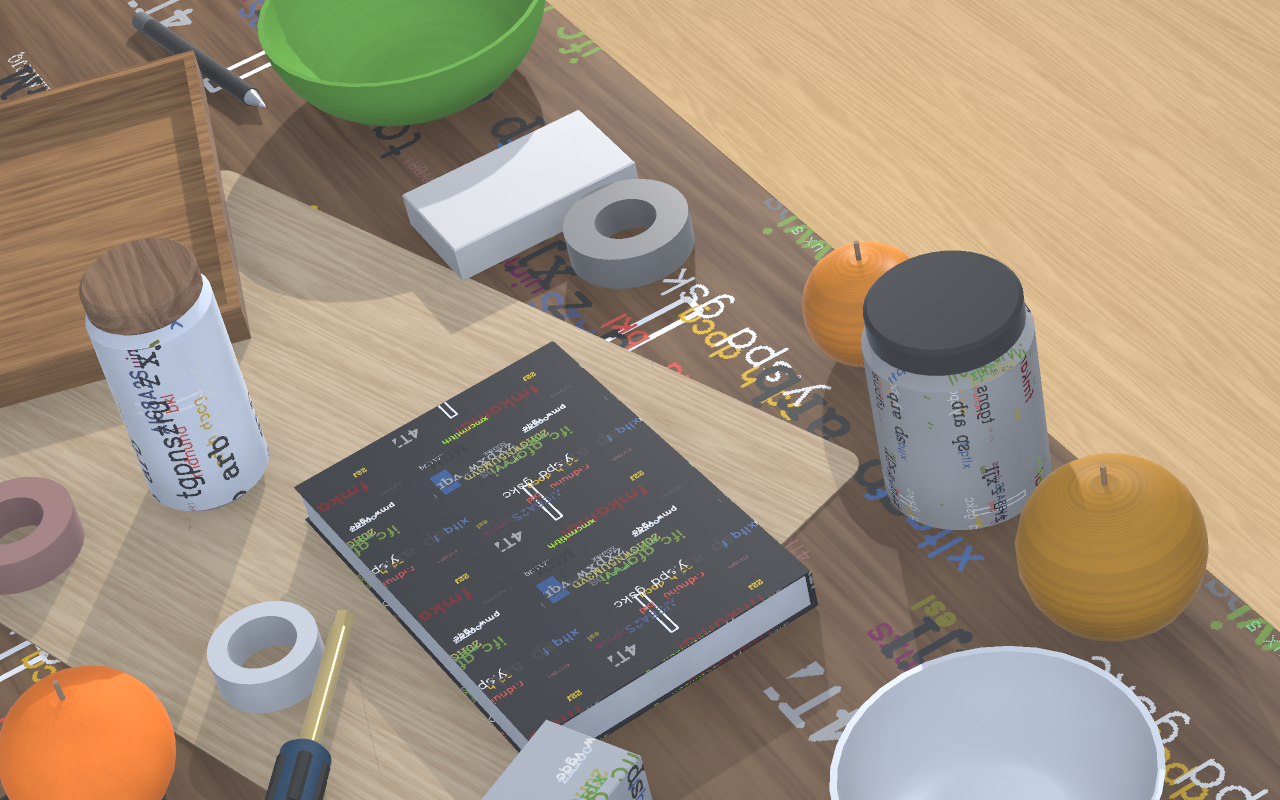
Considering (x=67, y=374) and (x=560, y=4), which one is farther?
(x=560, y=4)

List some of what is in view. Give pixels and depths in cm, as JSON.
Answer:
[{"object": "jar", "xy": [173, 374], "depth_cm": 138.1}]

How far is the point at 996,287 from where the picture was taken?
129.7cm

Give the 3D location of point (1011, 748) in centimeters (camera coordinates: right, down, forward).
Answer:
(15.3, 14.3, 124.0)

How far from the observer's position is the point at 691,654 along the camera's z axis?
4.256 feet

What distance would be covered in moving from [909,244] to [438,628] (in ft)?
4.606

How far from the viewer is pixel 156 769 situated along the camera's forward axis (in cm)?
127.2

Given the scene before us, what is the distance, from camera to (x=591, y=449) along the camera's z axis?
1394 millimetres

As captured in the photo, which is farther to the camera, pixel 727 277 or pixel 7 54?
pixel 7 54

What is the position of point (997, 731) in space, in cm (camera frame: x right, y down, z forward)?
(14.7, 13.7, 124.4)

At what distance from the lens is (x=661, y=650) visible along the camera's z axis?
50.82 inches

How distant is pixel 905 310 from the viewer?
4.252 ft

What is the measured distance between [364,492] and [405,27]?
40.2cm

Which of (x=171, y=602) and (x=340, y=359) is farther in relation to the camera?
(x=340, y=359)

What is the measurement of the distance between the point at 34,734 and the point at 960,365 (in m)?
0.418

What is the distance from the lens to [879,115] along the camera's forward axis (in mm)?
2818

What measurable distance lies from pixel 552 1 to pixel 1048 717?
1913mm

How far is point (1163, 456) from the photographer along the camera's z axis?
7.921 feet
